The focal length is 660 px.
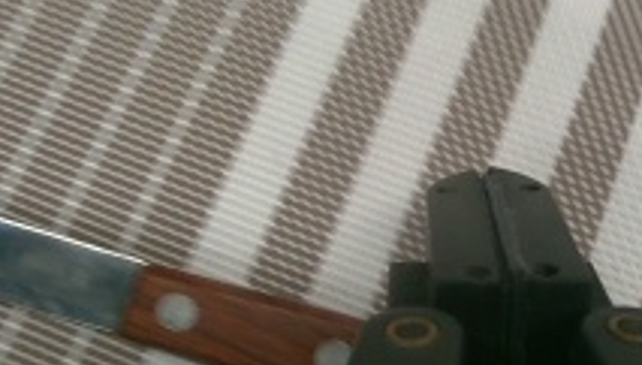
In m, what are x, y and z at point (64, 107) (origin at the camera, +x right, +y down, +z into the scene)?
(-0.048, -0.014, 0.133)

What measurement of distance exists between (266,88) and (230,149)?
1.3 centimetres

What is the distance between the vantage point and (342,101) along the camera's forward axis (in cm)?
12.5

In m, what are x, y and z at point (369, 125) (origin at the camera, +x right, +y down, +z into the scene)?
(0.009, -0.011, 0.123)

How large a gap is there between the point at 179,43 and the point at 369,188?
47 millimetres

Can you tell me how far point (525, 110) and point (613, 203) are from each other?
0.02 meters

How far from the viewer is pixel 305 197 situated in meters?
0.12

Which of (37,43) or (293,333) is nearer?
(293,333)

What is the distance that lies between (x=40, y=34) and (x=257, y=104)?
0.05 metres

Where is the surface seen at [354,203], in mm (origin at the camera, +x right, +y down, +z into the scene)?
(6, 4, 121)

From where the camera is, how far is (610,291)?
0.11 meters

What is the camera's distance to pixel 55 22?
0.14m

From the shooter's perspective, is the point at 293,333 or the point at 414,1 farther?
the point at 414,1

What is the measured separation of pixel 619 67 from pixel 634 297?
44 millimetres

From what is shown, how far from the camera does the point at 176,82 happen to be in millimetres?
131

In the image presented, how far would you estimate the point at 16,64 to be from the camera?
0.447 feet

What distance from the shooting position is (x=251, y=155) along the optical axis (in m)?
0.12

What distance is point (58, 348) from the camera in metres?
0.12

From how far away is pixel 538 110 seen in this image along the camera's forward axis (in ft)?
0.39

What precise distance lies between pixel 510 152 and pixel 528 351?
2.04 inches

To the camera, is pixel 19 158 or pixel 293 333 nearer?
pixel 293 333
